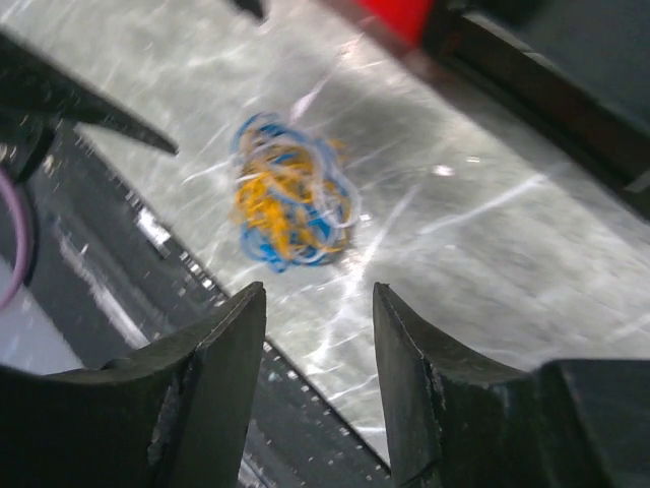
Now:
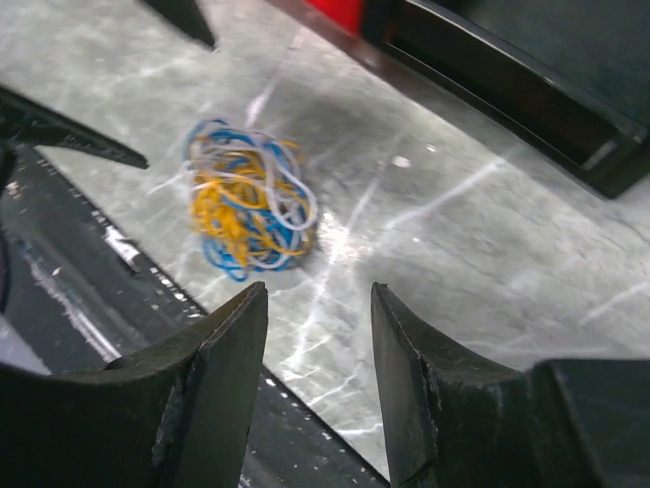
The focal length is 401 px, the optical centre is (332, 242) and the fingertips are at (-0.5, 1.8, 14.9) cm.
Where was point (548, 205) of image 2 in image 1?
[585, 224]
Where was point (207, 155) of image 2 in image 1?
[259, 147]
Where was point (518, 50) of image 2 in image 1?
[573, 71]
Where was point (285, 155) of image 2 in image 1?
[331, 153]
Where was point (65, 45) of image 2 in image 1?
[114, 29]
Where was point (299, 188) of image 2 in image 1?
[341, 187]
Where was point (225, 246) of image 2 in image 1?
[266, 237]
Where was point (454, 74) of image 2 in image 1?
[509, 90]
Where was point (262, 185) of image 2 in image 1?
[308, 181]
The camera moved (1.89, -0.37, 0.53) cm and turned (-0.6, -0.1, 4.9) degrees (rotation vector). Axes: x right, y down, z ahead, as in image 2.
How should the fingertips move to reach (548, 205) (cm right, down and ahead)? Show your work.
Match in image 1: (585, 224)
Lens distortion: small
With the camera's turn undone = (585, 224) rotated by (0.6, 0.1, -4.9) degrees = (584, 198)
Parallax in x = 584 − 548 = 36 px
Pixels from centre = 584 − 332 = 252 px
Depth = (focal length × move right − pixels from centre × move ahead) ÷ parallax = (401 × 1.89 − 252 × 0.53) ÷ 36 = (757.89 − 133.56) ÷ 36 = 624.33 ÷ 36 = 17.3 cm
Right of the camera = (x − centre x) × depth ÷ focal length = (548 − 332) × 17.3 ÷ 401 = 9.3 cm
Down from the camera = (y − centre y) × depth ÷ focal length = (205 − 242) × 17.3 ÷ 401 = -1.6 cm
Offset = (right, down, depth) − fingertips = (9.3, -1.6, 17.3) − (-0.5, 1.8, 14.9) = (9.8, -3.4, 2.4) cm
Is that point where the fingertips would close? no
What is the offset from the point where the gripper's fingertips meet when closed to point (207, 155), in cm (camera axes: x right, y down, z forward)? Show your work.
Match in image 1: (259, 147)
Lens distortion: small
With the camera's turn undone = (259, 147) rotated by (0.6, 0.1, -4.9) degrees = (252, 149)
Parallax in x = 252 − 207 = 45 px
Pixels from centre = 252 − 332 = -80 px
Depth = (focal length × move right − pixels from centre × move ahead) ÷ parallax = (401 × 1.89 − (-80) × 0.53) ÷ 45 = (757.89 − (-42.4)) ÷ 45 = 800.29 ÷ 45 = 17.8 cm
Right of the camera = (x − centre x) × depth ÷ focal length = (207 − 332) × 17.8 ÷ 401 = -5.5 cm
Down from the camera = (y − centre y) × depth ÷ focal length = (155 − 242) × 17.8 ÷ 401 = -3.9 cm
Offset = (right, down, depth) − fingertips = (-5.5, -3.9, 17.8) − (-0.5, 1.8, 14.9) = (-5.0, -5.7, 2.9) cm
Is that point where the fingertips would close? no
